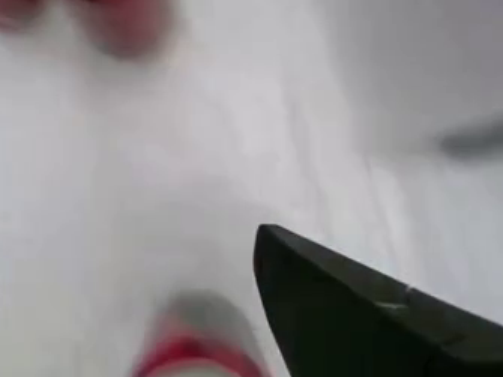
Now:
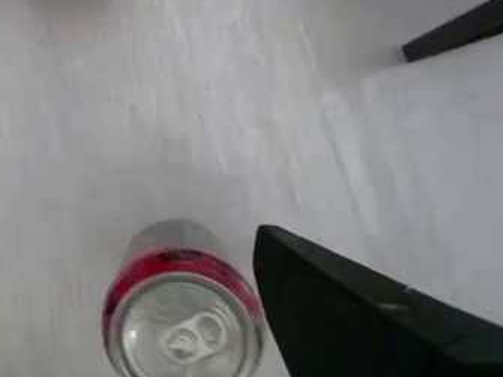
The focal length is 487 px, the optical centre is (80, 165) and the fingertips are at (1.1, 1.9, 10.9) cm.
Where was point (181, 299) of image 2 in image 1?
out of view
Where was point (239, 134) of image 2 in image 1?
[281, 198]
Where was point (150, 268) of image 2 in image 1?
[175, 354]
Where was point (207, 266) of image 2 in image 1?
[231, 361]
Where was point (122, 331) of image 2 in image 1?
out of view
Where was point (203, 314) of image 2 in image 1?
out of view
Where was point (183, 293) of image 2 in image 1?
out of view
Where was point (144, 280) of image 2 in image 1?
[168, 364]
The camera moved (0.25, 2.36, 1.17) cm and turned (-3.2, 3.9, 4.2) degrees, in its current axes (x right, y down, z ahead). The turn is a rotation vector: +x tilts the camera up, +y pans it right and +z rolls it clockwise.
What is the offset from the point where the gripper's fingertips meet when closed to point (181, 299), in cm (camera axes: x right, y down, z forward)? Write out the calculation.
Same point in image 1: out of view, so can't triangulate
Depth by eye ≈ 19.4 cm
Right of the camera = (x − centre x) × depth / focal length = (181 − 80) × 19.4 / 487 = 4.0 cm
Down from the camera = (y − centre y) × depth / focal length = (299 − 165) × 19.4 / 487 = 5.3 cm
From the fingertips = (right, down, depth) − fingertips = (4.0, 5.3, 19.4) − (1.1, 1.9, 10.9) = (2.9, 3.4, 8.5) cm
Between the fingers? no
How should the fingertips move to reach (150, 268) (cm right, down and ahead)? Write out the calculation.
Same point in image 1: (175, 354)
Lens distortion: small
Without the rotation = (175, 354) rotated by (3.2, -3.9, -4.2) degrees = (152, 315)
Shift in y = 315 − 268 = 47 px
Pixels from centre = 315 − 165 = 150 px
Depth = (focal length × move down − pixels from centre × move ahead) / shift = (487 × 2.36 − 150 × 1.17) / 47 = (1149.32 − 175.5) / 47 = 973.82 / 47 = 20.7 cm
Right of the camera = (x − centre x) × depth / focal length = (150 − 80) × 20.7 / 487 = 3.0 cm
Down from the camera = (y − centre y) × depth / focal length = (268 − 165) × 20.7 / 487 = 4.4 cm
From the fingertips = (right, down, depth) − fingertips = (3.0, 4.4, 20.7) − (1.1, 1.9, 10.9) = (1.9, 2.5, 9.8) cm
Between the fingers? no
